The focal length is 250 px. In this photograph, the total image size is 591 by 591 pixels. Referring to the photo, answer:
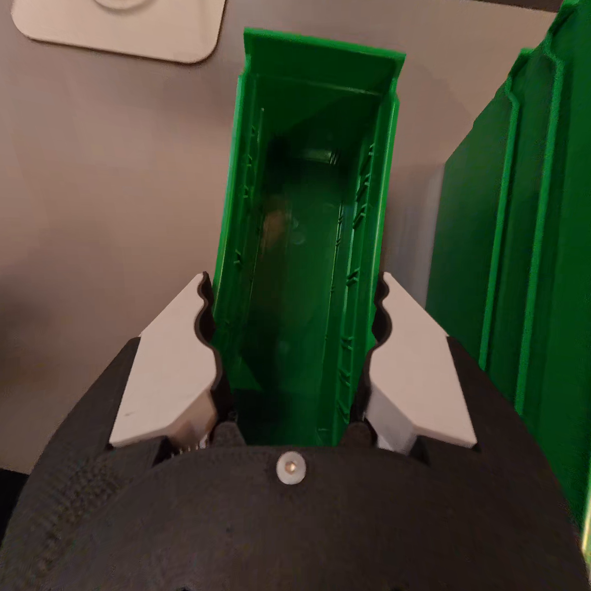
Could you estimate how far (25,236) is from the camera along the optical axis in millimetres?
264

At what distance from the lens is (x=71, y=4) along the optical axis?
0.267 meters

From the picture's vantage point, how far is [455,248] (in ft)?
0.681

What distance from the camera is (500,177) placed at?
0.158 m

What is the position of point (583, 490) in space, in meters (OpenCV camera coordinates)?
(0.106, 0.072, 0.093)

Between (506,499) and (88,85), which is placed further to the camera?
(88,85)

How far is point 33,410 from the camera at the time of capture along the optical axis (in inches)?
10.13

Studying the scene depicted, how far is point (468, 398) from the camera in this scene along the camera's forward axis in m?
0.067

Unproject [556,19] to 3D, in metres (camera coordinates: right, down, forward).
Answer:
(0.140, -0.147, 0.133)

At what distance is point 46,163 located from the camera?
0.266 m

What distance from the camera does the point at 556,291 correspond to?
4.49 inches

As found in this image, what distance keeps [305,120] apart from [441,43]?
0.646ft

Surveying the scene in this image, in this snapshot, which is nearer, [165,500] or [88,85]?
[165,500]

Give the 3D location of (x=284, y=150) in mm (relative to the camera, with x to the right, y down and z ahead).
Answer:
(-10, -136, 233)

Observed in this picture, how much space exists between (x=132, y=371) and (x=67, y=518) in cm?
3.3

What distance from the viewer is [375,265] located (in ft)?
0.480

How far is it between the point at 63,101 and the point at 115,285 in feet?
0.682

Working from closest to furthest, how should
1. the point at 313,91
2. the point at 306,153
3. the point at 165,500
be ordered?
the point at 165,500 < the point at 313,91 < the point at 306,153

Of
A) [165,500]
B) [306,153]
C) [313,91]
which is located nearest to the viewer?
[165,500]

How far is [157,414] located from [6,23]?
1.575 feet

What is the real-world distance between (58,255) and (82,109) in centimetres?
15.9

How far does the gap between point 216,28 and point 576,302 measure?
15.10 inches

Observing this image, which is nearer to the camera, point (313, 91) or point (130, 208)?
point (313, 91)
